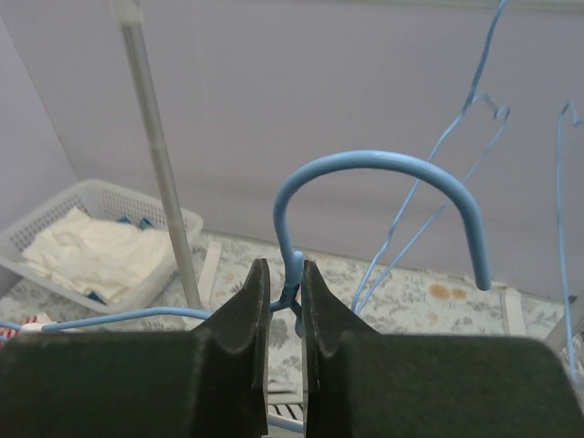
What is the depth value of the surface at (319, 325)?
Maybe 8.1 centimeters.

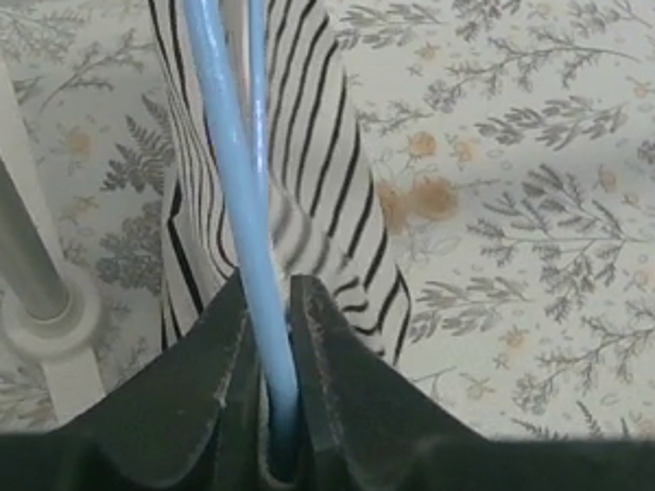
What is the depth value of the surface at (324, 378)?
Maybe 9.3 centimeters.

